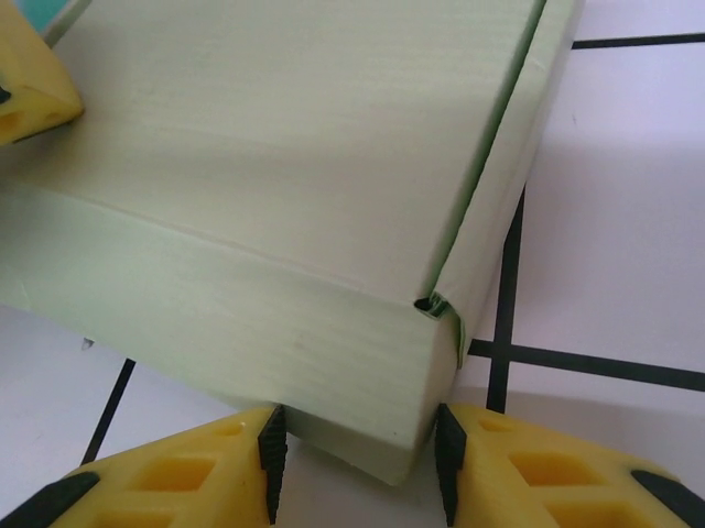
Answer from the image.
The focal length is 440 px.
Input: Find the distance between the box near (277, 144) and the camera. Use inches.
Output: 3.9 in.
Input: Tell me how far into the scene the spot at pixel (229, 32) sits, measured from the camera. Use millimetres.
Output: 123 mm.
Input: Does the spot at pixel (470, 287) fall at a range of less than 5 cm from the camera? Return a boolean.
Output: False
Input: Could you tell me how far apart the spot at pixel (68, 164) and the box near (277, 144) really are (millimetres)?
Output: 55 mm.
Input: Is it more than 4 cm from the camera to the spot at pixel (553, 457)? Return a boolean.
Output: True
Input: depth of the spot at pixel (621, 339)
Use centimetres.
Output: 9.5 cm.
